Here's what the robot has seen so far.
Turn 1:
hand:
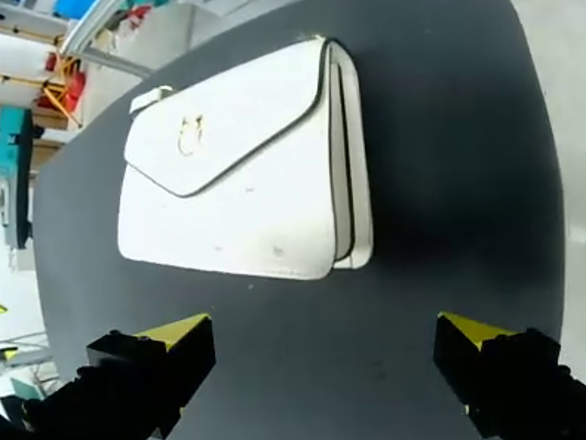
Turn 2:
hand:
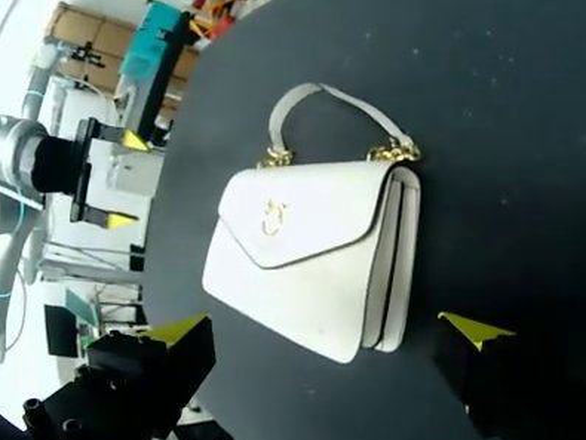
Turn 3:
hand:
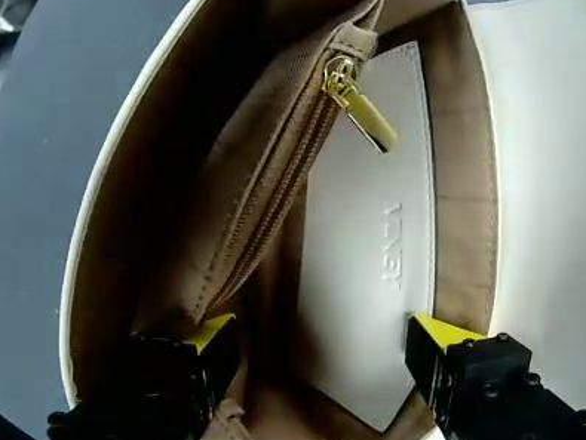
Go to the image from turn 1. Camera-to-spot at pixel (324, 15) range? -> The spot at pixel (324, 15) sits about 0.203 metres away.
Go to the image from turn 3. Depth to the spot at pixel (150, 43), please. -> It's roughly 0.170 metres from the lens.
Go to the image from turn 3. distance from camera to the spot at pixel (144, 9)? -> 0.170 metres or so.
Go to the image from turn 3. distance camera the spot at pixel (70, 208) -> Around 0.164 metres.
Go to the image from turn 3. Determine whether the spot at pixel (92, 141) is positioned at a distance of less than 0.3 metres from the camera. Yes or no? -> yes
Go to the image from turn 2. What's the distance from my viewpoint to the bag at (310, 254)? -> Looks like 0.212 metres.
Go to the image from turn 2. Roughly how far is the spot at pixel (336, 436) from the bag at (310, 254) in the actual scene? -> About 0.178 metres apart.
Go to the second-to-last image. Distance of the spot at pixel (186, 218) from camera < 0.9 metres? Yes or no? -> yes
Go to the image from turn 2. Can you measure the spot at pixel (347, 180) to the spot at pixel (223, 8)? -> 3.449 metres or so.
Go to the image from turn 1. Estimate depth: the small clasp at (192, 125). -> It's about 0.191 metres away.
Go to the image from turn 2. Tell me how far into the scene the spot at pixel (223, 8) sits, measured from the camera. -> Depth: 2.727 metres.
